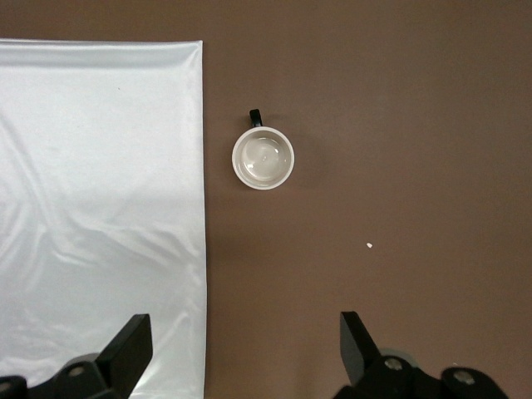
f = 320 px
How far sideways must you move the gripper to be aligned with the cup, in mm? 6 millimeters to the right
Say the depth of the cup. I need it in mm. 578 millimeters
